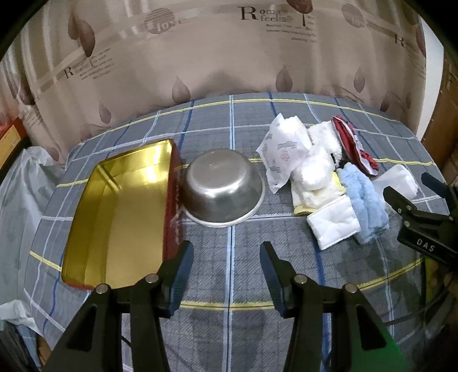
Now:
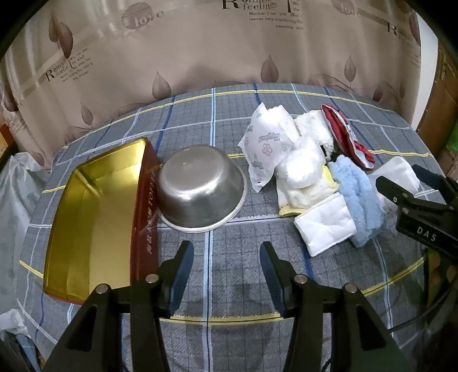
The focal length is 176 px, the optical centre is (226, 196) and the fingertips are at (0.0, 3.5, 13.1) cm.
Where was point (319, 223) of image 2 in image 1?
[328, 221]
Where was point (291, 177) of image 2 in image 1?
[306, 180]
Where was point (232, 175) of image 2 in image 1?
[253, 177]
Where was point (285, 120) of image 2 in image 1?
[300, 129]
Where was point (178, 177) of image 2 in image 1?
[205, 177]
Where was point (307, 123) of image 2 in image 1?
[319, 133]
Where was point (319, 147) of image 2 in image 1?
[330, 155]
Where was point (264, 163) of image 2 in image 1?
[282, 168]
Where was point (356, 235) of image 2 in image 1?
[360, 232]
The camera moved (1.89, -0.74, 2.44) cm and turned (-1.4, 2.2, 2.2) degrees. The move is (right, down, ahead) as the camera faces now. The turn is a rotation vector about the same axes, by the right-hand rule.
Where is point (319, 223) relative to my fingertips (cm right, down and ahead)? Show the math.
Match in image 1: (328, 221)
Lens distortion: significant, but it mostly cancels in the depth
Corrected for the turn = (328, 221) rotated by (1.4, -2.2, -2.2) degrees = (320, 212)
Disparity in y = 212 − 223 = -11 px
Pixels from centre = 212 − 196 = 16 px
Depth = (focal length × move down − pixels from centre × move ahead) / disparity = (176 × (-0.74) − 16 × 2.44) / (-11) = (-130.24 − 39.04) / (-11) = -169.28 / (-11) = 15.4 cm
Right of the camera ≈ 9.2 cm
Down from the camera ≈ 2.6 cm
Offset = (right, down, depth) − fingertips = (9.2, 2.6, 15.4) − (0.0, 3.5, 13.1) = (9.2, -0.9, 2.3) cm
If I closed now, would that point be between the fingertips? no
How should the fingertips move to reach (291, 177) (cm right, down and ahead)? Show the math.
Match in image 1: (306, 180)
Lens distortion: small
Corrected for the turn = (306, 180) rotated by (1.4, -2.2, -2.2) degrees = (297, 173)
Disparity in x = 297 − 291 = 6 px, too small to triangulate
Estimated depth ≈ 16.4 cm
Right of the camera ≈ 6.5 cm
Down from the camera ≈ -1.9 cm
Offset = (right, down, depth) − fingertips = (6.5, -1.9, 16.4) − (0.0, 3.5, 13.1) = (6.5, -5.4, 3.3) cm
If I closed now, would that point be between the fingertips? no
